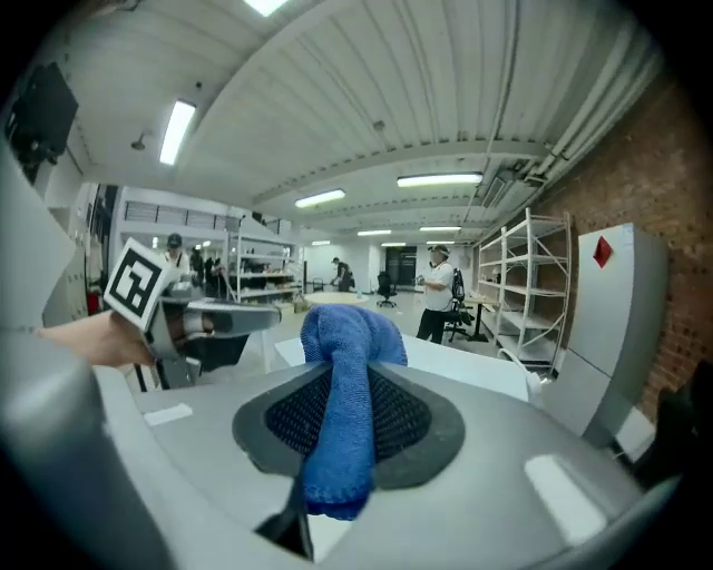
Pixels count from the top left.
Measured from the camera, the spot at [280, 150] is 1.91 m away.
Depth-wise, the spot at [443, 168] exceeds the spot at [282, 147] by 0.37 m.
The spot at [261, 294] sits 3.53 m from the camera.
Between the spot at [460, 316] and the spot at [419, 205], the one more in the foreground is the spot at [460, 316].
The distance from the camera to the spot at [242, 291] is 3.21 m.
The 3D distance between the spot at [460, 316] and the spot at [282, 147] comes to 3.70 m.
